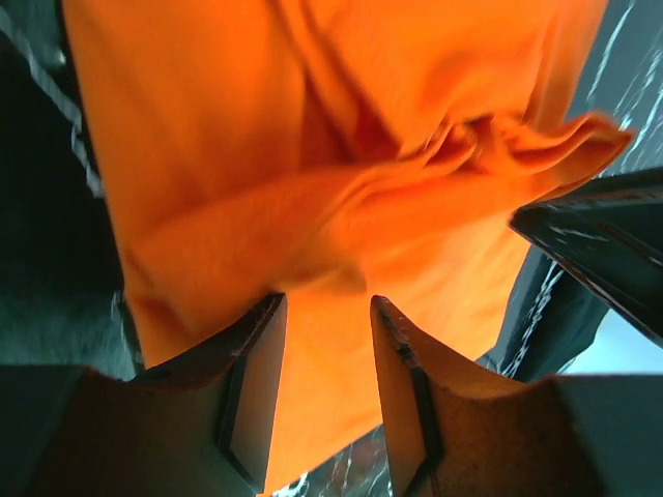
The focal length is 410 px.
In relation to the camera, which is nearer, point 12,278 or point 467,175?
point 12,278

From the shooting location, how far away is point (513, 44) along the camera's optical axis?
0.461ft

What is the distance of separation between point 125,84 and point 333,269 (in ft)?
0.28

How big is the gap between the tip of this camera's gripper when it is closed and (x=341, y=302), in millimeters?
10

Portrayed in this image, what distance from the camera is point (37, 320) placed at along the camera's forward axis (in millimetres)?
105

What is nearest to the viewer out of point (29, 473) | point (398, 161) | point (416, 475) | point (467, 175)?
point (29, 473)

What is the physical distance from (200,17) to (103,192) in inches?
1.88

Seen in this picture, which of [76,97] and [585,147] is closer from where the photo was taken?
[76,97]

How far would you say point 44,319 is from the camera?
0.11 m

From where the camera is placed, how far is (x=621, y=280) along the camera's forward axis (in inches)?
6.53

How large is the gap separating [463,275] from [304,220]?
120 mm

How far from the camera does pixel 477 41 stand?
131mm

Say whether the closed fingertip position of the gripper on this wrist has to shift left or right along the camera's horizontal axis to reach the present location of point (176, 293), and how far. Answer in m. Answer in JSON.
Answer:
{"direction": "left", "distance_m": 0.041}

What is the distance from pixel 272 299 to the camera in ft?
0.44

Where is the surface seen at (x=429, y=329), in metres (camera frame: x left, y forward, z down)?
(-0.051, 0.216, 0.041)

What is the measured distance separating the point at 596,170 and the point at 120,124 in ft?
0.65

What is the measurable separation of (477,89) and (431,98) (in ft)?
0.07

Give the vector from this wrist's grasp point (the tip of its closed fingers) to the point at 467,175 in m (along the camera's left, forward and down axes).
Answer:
(-0.053, 0.005, -0.049)

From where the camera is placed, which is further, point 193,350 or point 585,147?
point 585,147

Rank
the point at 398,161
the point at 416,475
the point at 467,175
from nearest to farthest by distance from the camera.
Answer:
the point at 416,475 < the point at 398,161 < the point at 467,175

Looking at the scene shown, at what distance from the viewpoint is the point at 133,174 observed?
9.5cm

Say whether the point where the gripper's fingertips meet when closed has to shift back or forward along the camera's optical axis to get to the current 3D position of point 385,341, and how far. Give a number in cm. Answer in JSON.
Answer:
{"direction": "back", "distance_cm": 3.8}

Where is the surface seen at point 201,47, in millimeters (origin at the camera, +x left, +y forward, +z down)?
(30, 90, -46)

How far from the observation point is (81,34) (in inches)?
3.08

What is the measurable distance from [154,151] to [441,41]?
0.296ft

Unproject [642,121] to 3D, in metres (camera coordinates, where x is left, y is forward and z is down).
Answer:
(-0.256, 0.330, -0.108)

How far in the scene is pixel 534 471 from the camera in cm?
3.8
